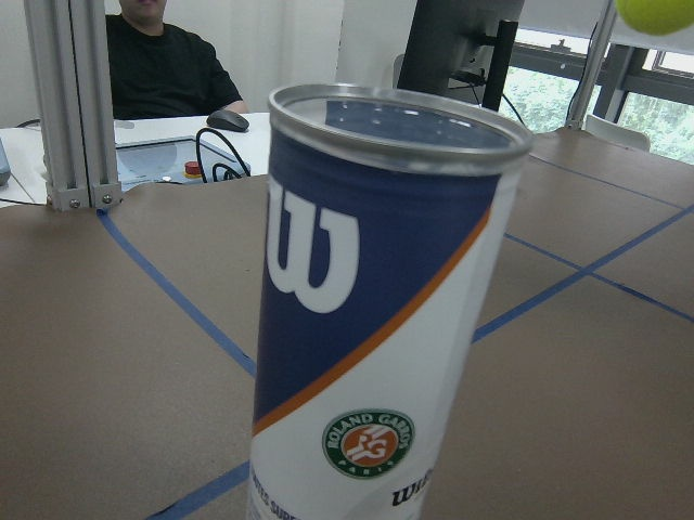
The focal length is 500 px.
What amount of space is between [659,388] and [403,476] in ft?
0.99

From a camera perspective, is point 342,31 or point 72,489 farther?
point 342,31

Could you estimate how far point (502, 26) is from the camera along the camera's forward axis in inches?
43.70

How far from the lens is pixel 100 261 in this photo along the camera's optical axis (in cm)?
44.1

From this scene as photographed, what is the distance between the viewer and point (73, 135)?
19.11 inches

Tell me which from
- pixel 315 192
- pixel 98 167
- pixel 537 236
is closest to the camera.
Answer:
pixel 315 192

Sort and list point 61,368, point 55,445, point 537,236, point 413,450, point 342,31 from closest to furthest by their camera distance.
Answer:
point 413,450, point 55,445, point 61,368, point 537,236, point 342,31

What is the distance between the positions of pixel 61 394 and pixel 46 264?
0.552ft

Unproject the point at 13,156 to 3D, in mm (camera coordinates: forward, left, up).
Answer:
(920, 613, 194)

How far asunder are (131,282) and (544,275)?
388 millimetres

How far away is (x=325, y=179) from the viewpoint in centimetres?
11.1

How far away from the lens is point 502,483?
278 mm

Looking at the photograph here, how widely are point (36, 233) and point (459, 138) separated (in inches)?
18.80

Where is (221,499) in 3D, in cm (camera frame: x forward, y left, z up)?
(25.2, 6.3, -11.9)

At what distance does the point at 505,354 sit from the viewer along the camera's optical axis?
1.260 ft

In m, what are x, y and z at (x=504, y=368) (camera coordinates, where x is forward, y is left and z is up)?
(0.368, -0.115, -0.078)

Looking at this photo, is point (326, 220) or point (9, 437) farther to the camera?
point (9, 437)

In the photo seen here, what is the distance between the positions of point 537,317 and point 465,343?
12.58 inches

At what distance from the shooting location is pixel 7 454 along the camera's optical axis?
0.26 meters

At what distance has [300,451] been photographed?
0.492 feet

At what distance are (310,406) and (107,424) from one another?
199 millimetres

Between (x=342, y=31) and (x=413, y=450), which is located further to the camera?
(x=342, y=31)

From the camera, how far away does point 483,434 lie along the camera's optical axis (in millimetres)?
309
